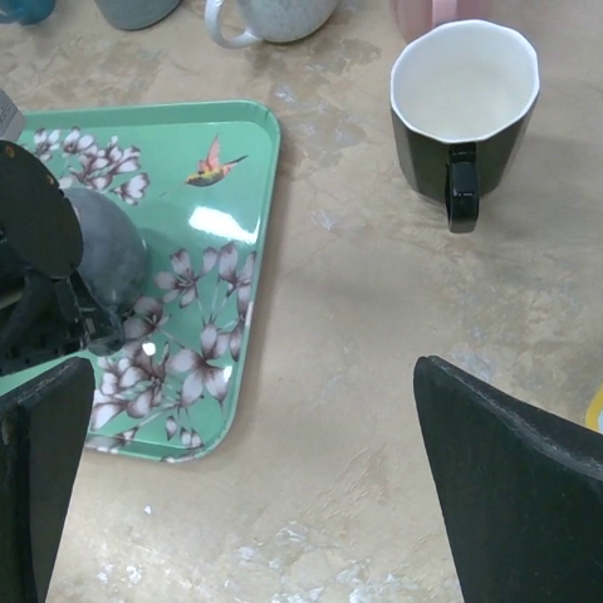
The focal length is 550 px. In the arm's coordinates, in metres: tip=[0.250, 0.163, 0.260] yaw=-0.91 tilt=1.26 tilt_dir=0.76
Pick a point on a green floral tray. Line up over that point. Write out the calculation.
Green floral tray: pixel (180, 160)
Going straight down, the gripper lands at: (366, 453)
Gap right in the image ~ -0.146 m
Gap up in the image ~ 0.258 m
Image right, in the arm's axes = (cos(yaw), sin(yaw)) = (cos(-0.91), sin(-0.91)) = (0.614, -0.790)
Image up, in the arm's axes = (-sin(yaw), cos(yaw)) = (0.790, 0.614)
Move = gap right * image right + gap up * image up = -0.146 * (0.614, -0.790) + 0.258 * (0.790, 0.614) = (0.114, 0.274) m
New position = tip + move = (0.250, 0.163) + (0.114, 0.274) = (0.364, 0.437) m
Length of the move = sqrt(0.114**2 + 0.274**2) = 0.297 m
Already lined up (within 0.02 m)? 0.297 >= 0.02, so no
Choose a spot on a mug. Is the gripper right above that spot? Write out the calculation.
Mug: pixel (465, 81)
Going straight down, the gripper lands at: (366, 453)
Gap right in the image ~ 0.086 m
Gap up in the image ~ 0.202 m
Image right, in the arm's axes = (cos(yaw), sin(yaw)) = (cos(-0.91), sin(-0.91)) = (0.614, -0.790)
Image up, in the arm's axes = (-sin(yaw), cos(yaw)) = (0.790, 0.614)
Move = gap right * image right + gap up * image up = 0.086 * (0.614, -0.790) + 0.202 * (0.790, 0.614) = (0.212, 0.056) m
New position = tip + move = (0.250, 0.163) + (0.212, 0.056) = (0.462, 0.219) m
Length of the move = sqrt(0.212**2 + 0.056**2) = 0.219 m
Lined up (within 0.02 m)? 0.219 >= 0.02, so no
